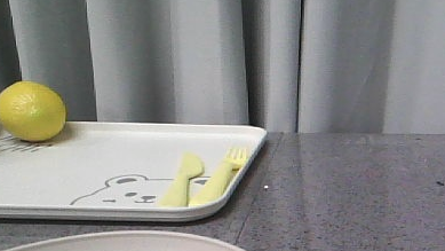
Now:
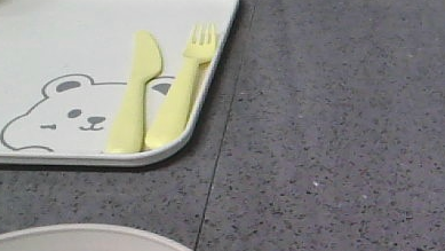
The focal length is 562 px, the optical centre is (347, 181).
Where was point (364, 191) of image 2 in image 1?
[365, 237]
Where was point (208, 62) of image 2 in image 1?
[239, 168]
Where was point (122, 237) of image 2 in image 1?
[172, 241]
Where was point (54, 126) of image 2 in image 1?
[114, 200]
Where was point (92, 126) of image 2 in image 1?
[144, 201]
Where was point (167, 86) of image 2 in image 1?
[206, 181]
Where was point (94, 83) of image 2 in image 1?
[147, 179]
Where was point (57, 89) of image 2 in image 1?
[117, 182]
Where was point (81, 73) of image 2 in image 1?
[138, 174]
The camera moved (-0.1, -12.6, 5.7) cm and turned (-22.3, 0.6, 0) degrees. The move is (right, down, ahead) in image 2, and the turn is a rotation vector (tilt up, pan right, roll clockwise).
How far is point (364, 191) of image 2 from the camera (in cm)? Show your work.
Same point in image 1: (365, 237)
Lens distortion: small
With the camera's turn undone = (365, 237) rotated by (22.3, -0.6, 0) degrees = (360, 13)
Shift in y = 13 − 191 = -178 px
Pixels from centre = 13 − 181 = -168 px
Depth = (focal length × move down − pixels from centre × move ahead) ÷ shift = (562 × (-12.6) − (-168) × 5.7) ÷ (-178) = (-7081.2 − (-957.6)) ÷ (-178) = -6123.6 ÷ (-178) = 34.4 cm
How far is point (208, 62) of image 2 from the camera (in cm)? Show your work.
Same point in image 1: (239, 168)
Lens distortion: small
With the camera's turn undone = (239, 168) rotated by (22.3, -0.6, 0) degrees = (223, -65)
Shift in y = -65 − 62 = -127 px
Pixels from centre = -65 − 181 = -246 px
Depth = (focal length × move down − pixels from centre × move ahead) ÷ shift = (562 × (-12.6) − (-246) × 5.7) ÷ (-127) = (-7081.2 − (-1402.2)) ÷ (-127) = -5679 ÷ (-127) = 44.7 cm
